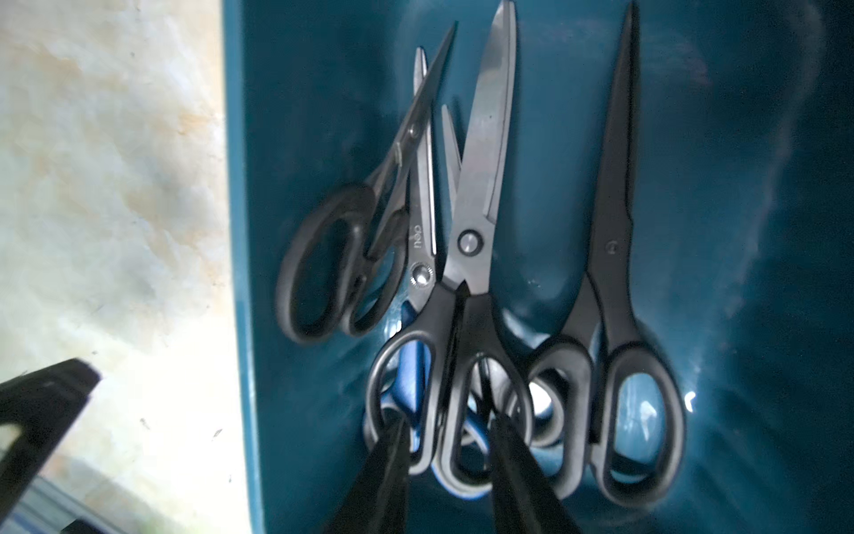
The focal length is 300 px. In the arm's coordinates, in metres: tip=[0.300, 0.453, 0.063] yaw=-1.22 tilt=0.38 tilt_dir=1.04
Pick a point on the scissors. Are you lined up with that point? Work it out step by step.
Scissors: at (351, 206)
Spot straight below the gripper: (448, 403)
Gap right in the image ≈ -0.029 m
Gap up in the image ≈ 0.066 m
Image right, in the arm's axes = (cos(yaw), sin(yaw)) = (cos(-1.22), sin(-1.22)) = (0.344, -0.939)
Image up, in the arm's axes = (-sin(yaw), cos(yaw)) = (0.939, 0.344)
Move = gap right * image right + gap up * image up = -0.029 * (0.344, -0.939) + 0.066 * (0.939, 0.344) = (0.052, 0.050) m
Goal = tip + move = (0.300, 0.453) + (0.052, 0.050) = (0.352, 0.503) m
Distance to move = sqrt(0.052^2 + 0.050^2) = 0.072 m
Lined up (within 0.02 m)? 0.072 >= 0.02, so no
